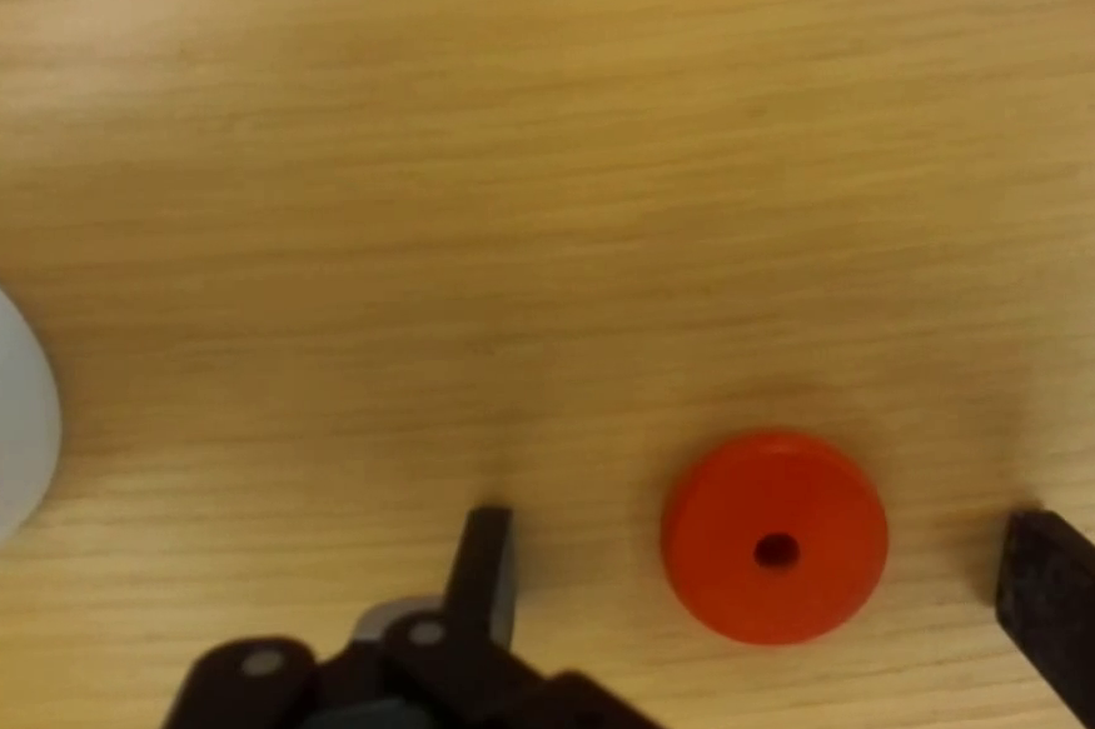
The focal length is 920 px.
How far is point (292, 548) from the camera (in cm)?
15.9
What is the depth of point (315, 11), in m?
0.130
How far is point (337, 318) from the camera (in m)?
0.145
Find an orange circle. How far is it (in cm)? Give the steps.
Pixel: (776, 533)
Edges: (696, 617), (852, 461)
Span in pixels = sqrt((852 - 696)**2 + (617 - 461)**2) = 221 px
Actual span ~ 3.6 cm
Depth = focal length * actual span / span in pixels = 920 * 3.6 / 221 = 15.0 cm
